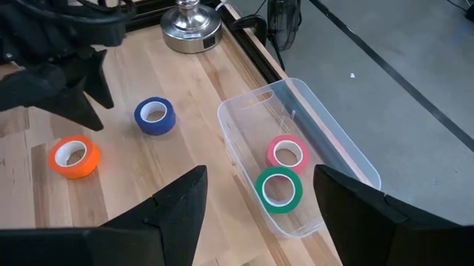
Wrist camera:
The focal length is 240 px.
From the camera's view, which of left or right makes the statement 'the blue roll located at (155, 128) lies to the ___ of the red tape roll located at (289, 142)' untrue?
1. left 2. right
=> 2.
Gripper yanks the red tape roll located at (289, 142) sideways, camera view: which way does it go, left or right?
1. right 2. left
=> 2.
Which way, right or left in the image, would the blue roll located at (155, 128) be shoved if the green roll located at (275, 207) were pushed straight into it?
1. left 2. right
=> 1.
